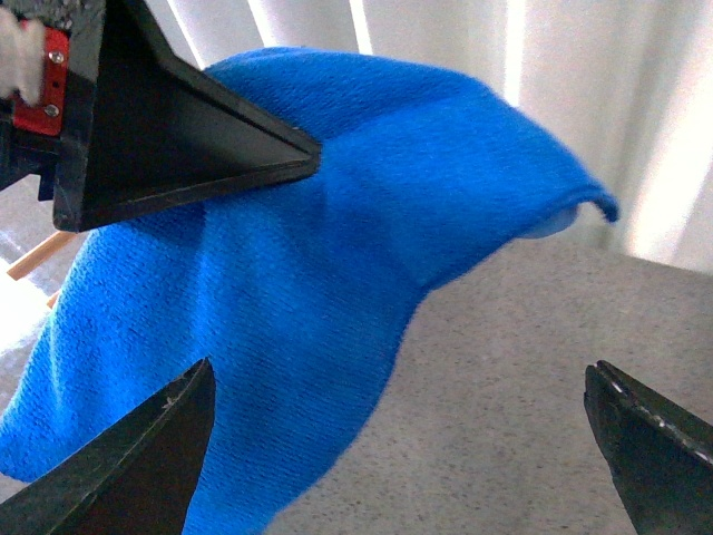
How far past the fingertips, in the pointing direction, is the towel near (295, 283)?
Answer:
5.4 centimeters forward.
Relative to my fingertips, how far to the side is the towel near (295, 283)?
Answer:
It's 2.9 centimeters left.
